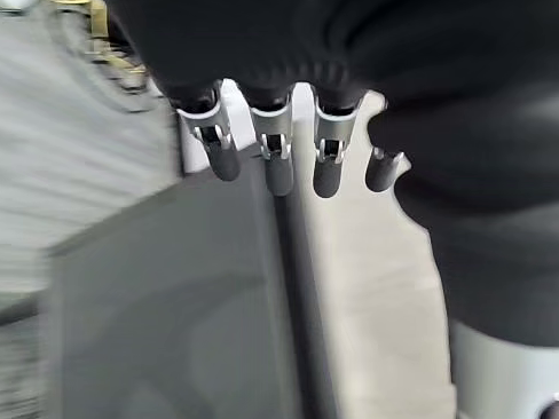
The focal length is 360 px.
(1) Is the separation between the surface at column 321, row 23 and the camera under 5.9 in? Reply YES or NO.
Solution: YES.
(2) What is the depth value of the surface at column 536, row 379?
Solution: About 3.1 in.
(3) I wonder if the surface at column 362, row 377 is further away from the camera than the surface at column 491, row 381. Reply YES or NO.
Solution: YES.
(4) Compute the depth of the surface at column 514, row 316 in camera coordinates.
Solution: About 2.8 in.
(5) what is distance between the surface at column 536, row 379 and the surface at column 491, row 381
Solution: About 0.4 in.
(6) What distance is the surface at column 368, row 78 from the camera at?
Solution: About 2.7 in.
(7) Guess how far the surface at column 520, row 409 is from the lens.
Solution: About 3.2 in.
